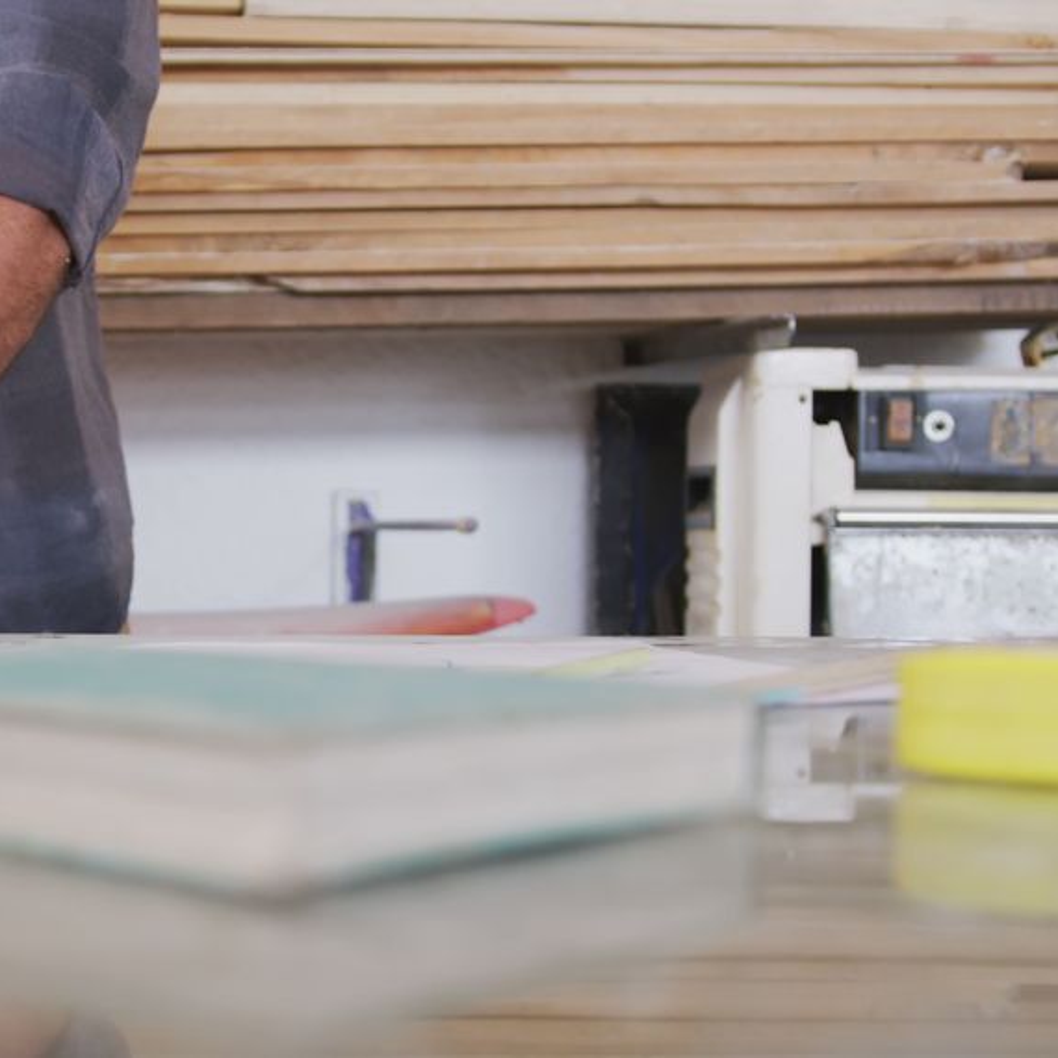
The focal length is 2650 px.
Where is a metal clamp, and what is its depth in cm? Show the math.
Location: (370, 544)
Opposite edges: (346, 561), (472, 518)
Apparent size = √((472 - 346)² + (561 - 518)²) = 133 px
Real size ≈ 12.0 cm
Distance from the camera = focal length · real size / apparent size = 2650 · 12.0 / 133 = 239.1 cm
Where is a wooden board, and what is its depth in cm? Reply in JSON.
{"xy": [661, 310], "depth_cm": 211.9}
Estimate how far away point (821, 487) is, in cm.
203.7
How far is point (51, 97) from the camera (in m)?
1.53
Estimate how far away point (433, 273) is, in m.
2.11
